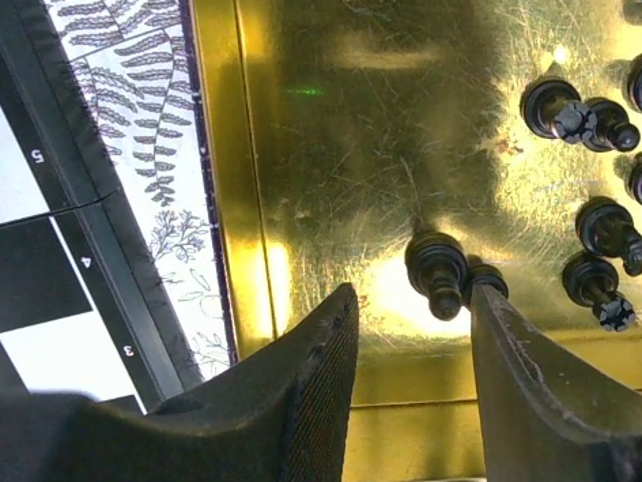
(1) Along the viewing direction, how far away is pixel <623, 85>?
Solution: About 16.5 cm.
(2) How far are the gold tin seen at <367, 72> and pixel <294, 214> from each other?
Solution: About 5.0 cm.
(3) how far pixel <252, 249> from pixel <639, 51>
Solution: About 12.9 cm.
(4) What depth would a depth sensor at the camera report for the gold tin seen at <367, 72>?
Solution: About 17.2 cm.
